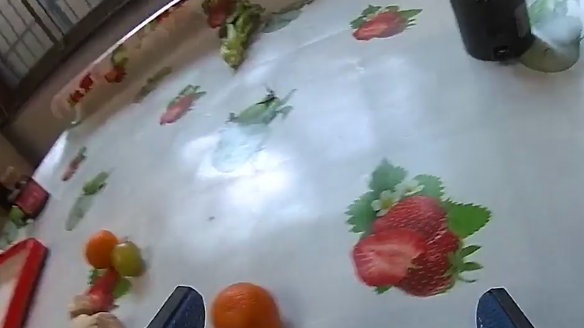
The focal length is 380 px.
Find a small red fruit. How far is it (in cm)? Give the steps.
Position in the image: (385, 256)
Endpoints: (355, 266), (426, 248)
Span in pixels = √((426 − 355)² + (266 − 248)²) = 73 px
Physical span ≈ 3.8 cm
Distance = focal length × physical span ÷ span in pixels = 380 × 3.8 ÷ 73 = 19.8 cm
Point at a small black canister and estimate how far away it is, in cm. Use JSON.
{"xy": [492, 23], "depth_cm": 23.0}
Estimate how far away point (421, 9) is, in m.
0.349
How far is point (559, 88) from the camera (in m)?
0.208
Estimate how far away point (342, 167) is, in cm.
25.1
